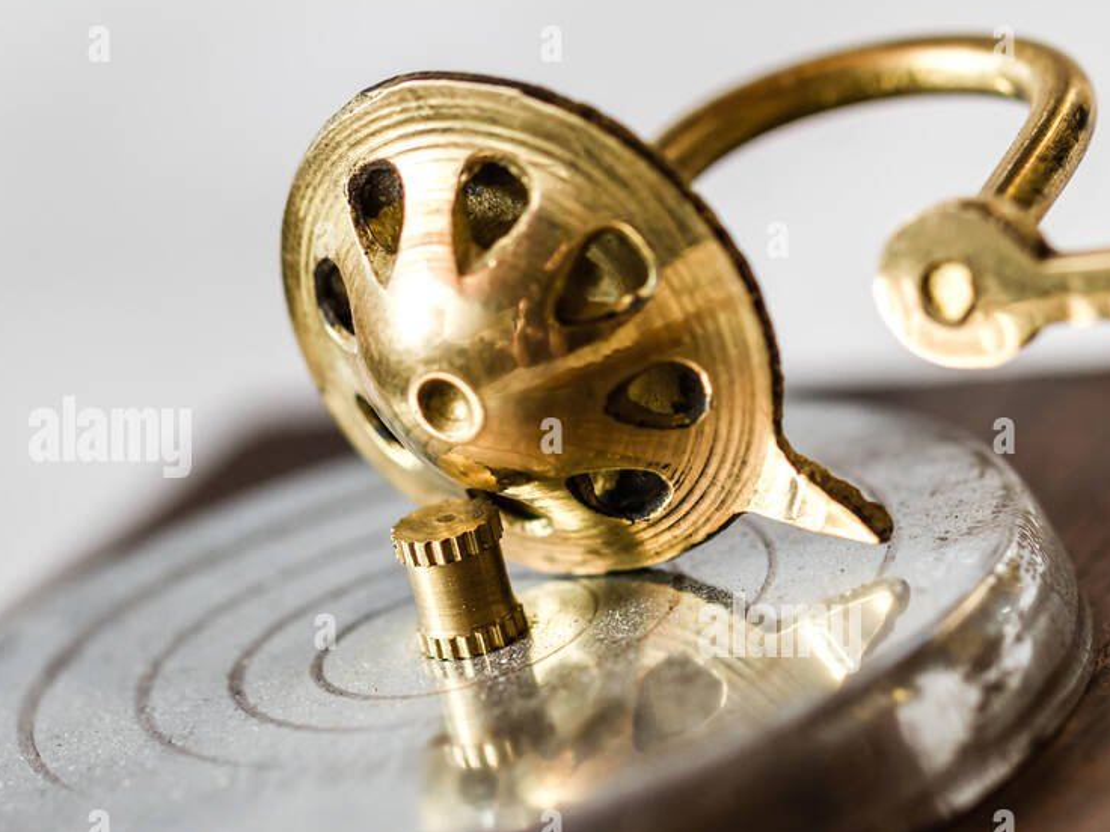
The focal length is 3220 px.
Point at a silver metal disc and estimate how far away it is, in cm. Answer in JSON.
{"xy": [480, 787], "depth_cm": 10.4}
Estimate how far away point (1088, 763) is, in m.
0.107
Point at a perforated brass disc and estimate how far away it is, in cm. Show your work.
Position in the image: (533, 321)
Edge pixels: (326, 125), (738, 513)
Size in pixels = sqrt((738 - 326)**2 + (513 - 125)**2) = 566 px
Real size ~ 1.9 cm
Distance from the camera = focal length * real size / size in pixels = 3220 * 1.9 / 566 = 10.8 cm
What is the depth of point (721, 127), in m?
0.121
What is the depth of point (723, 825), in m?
0.101
